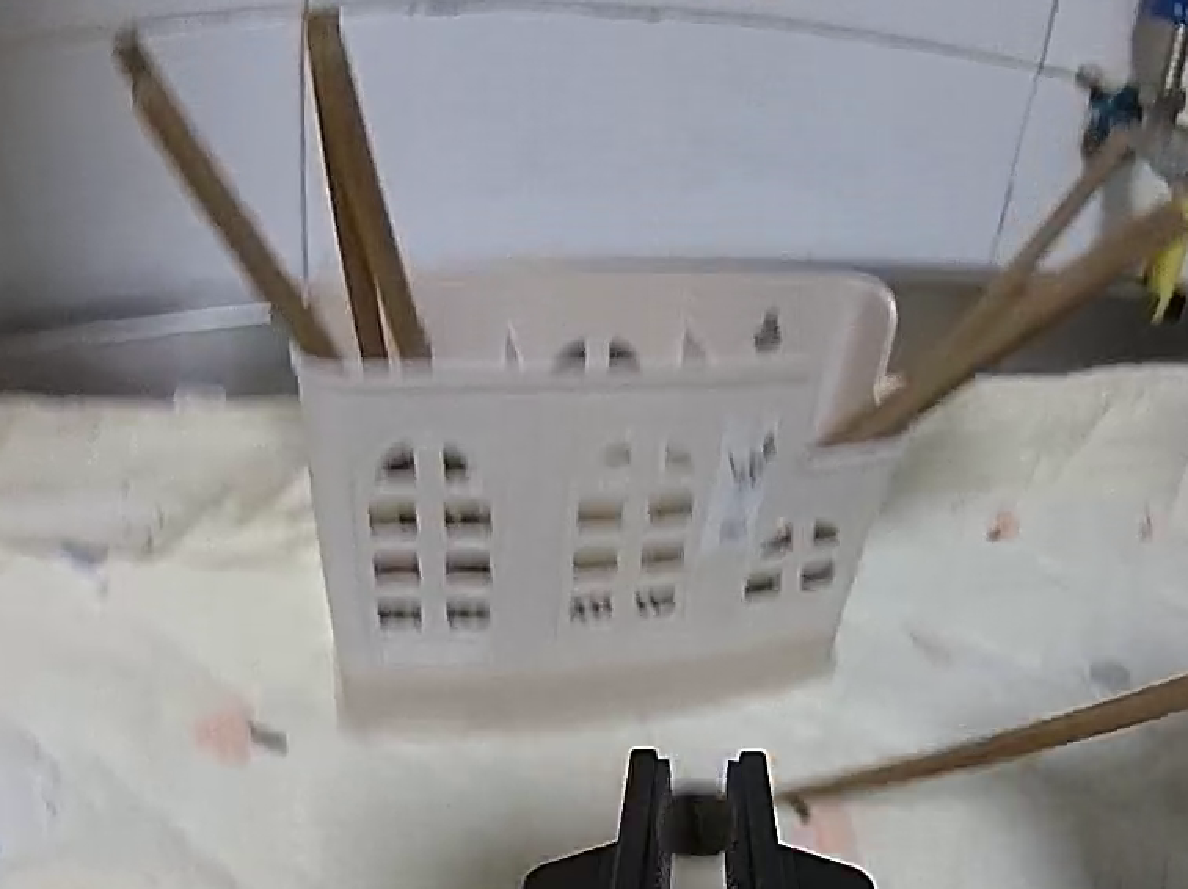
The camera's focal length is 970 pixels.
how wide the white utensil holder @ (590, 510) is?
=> About 18.6 cm
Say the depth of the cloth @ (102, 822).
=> About 26.2 cm
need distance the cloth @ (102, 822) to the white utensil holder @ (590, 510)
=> About 19.3 cm
